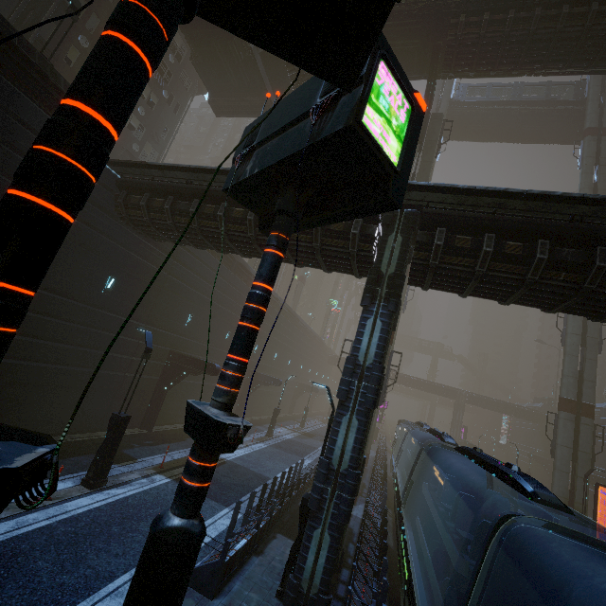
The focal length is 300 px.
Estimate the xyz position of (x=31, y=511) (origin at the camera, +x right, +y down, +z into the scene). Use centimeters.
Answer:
(-765, 588, 854)

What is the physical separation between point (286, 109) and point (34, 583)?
10.4m

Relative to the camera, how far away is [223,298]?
23.9 meters

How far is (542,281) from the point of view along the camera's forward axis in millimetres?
8820

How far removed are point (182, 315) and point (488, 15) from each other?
2606cm

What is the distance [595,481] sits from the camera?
35.0 m

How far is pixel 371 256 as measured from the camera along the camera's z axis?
10.5 meters

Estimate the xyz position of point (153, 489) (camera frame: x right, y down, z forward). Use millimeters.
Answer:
(-5799, 7234, 11781)

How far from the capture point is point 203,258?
67.6ft

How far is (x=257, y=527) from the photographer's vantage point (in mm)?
9680

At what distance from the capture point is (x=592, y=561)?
3.80m

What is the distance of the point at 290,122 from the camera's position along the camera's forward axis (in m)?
3.83

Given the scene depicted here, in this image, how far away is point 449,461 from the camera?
1141cm

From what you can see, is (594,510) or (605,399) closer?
(594,510)

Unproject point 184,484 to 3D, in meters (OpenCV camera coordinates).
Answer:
(-1.23, 1.87, 3.13)

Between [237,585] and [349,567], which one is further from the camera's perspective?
[349,567]

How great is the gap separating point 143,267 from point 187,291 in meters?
3.84

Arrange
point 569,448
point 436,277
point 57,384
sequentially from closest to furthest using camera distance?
point 436,277, point 57,384, point 569,448

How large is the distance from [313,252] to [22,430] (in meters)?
10.6

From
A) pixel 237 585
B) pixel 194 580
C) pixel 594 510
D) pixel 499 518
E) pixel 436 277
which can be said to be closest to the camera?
pixel 499 518

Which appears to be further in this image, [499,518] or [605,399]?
[605,399]

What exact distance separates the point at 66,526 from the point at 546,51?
1234 inches

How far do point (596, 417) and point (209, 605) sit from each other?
53321 mm
